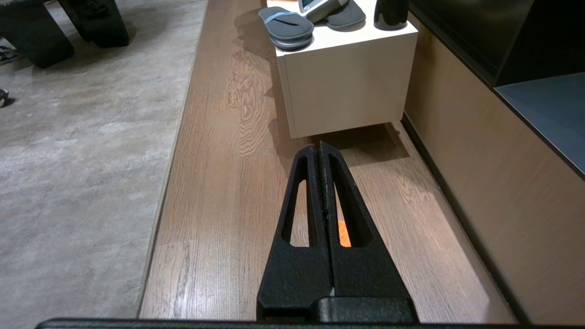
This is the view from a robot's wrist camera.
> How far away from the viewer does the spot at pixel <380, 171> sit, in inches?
38.7 in
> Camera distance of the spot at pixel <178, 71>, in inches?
63.9 in
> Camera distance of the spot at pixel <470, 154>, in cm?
74.8 cm
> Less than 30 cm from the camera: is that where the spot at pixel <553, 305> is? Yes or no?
No
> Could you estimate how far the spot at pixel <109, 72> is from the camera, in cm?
171.6 cm
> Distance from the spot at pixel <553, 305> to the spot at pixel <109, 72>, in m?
2.113 m
